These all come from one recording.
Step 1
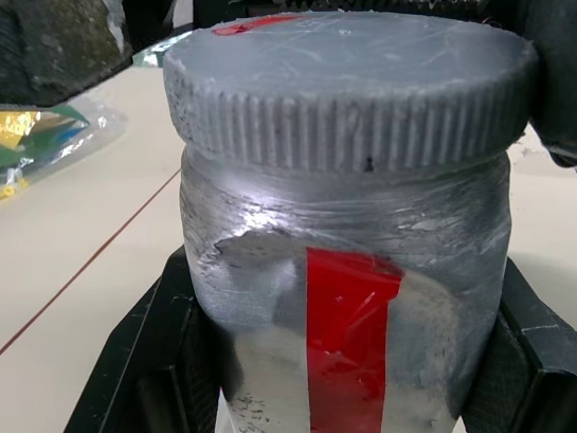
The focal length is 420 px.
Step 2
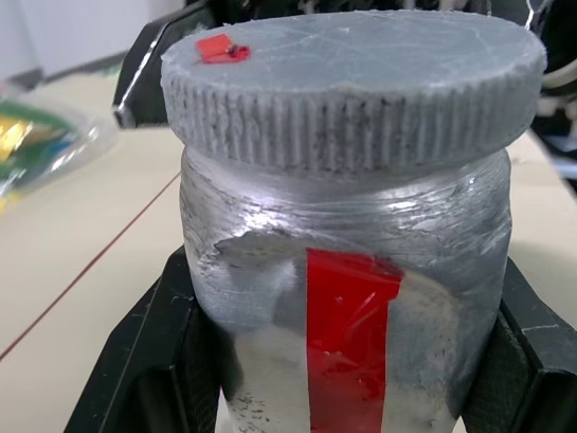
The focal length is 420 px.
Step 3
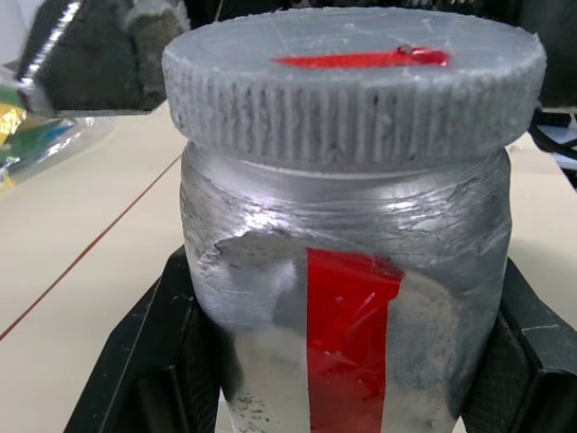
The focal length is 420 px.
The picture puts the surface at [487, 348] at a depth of 0.066 m.
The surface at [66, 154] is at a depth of 0.407 m.
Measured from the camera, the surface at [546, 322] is 0.062 m away.
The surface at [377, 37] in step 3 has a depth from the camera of 0.060 m.
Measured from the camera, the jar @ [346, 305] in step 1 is 0.056 m away.
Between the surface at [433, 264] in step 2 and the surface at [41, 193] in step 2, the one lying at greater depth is the surface at [41, 193] in step 2.
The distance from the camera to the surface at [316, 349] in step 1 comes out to 0.060 m.
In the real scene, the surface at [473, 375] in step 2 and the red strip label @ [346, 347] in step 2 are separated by 0.025 m, point to point.
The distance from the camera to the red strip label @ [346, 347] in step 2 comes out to 0.059 m.
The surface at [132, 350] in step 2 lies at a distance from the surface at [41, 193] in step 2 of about 0.396 m.
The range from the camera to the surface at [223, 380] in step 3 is 0.074 m.
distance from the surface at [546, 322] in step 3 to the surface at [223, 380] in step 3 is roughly 0.053 m
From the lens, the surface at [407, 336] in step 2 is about 0.058 m away.
